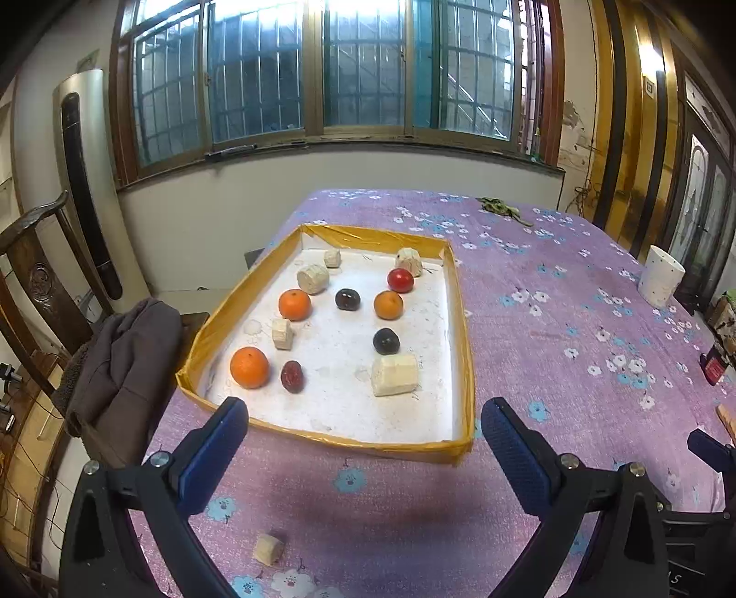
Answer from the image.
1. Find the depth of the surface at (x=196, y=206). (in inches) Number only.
52.6
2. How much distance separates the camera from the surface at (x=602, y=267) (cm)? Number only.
44.1
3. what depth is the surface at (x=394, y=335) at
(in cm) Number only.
26.6
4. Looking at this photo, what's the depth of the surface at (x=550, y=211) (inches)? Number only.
28.0
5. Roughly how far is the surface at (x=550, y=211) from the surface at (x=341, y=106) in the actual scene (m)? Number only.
1.161
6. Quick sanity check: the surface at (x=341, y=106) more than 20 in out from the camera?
Yes.
